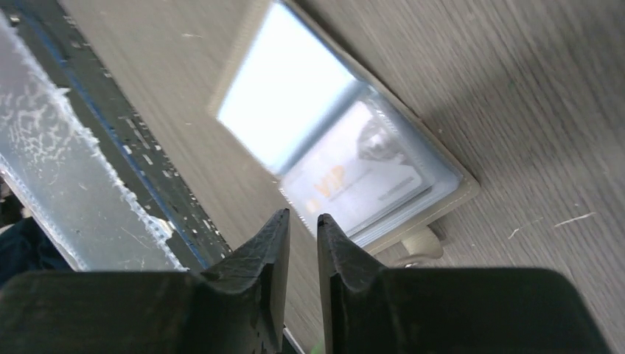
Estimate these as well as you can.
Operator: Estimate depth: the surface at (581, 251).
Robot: around 0.154 m
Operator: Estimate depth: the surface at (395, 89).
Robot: around 0.167 m
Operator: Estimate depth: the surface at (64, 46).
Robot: around 0.317 m
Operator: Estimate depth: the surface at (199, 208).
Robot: around 0.318 m
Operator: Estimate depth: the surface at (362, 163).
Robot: around 0.178 m
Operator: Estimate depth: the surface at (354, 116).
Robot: around 0.171 m
